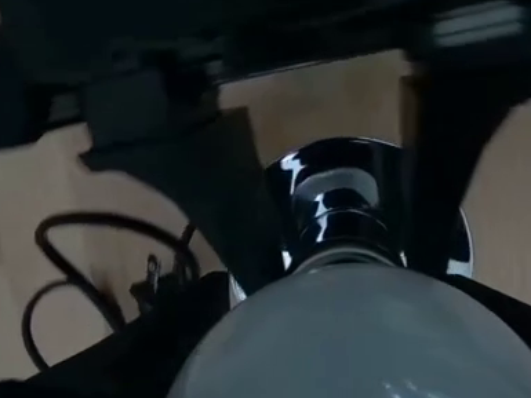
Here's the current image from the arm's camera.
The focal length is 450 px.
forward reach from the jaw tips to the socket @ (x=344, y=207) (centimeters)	6
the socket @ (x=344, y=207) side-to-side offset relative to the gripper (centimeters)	right 1
